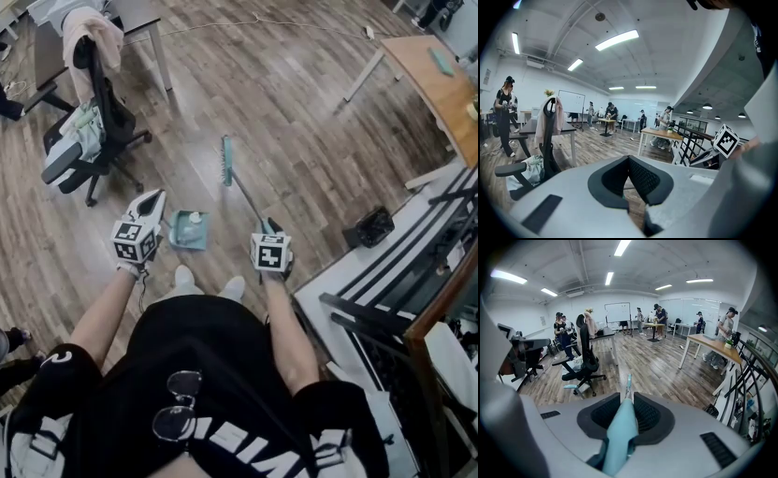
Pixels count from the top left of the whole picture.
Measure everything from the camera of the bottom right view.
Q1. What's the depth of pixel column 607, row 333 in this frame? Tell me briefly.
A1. 1.36m, roughly.

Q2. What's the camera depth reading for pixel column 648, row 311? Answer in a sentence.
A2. The depth is 4.86m.

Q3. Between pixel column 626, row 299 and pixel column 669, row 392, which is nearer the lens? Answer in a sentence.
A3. I'd say pixel column 669, row 392.

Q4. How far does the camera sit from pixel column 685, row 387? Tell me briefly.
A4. Approximately 0.99m.

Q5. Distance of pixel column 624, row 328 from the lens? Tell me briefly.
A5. 4.12m, roughly.

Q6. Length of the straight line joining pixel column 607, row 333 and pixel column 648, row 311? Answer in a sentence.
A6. My estimate is 5.23m.

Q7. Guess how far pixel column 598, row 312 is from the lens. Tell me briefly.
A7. About 3.98m from the camera.

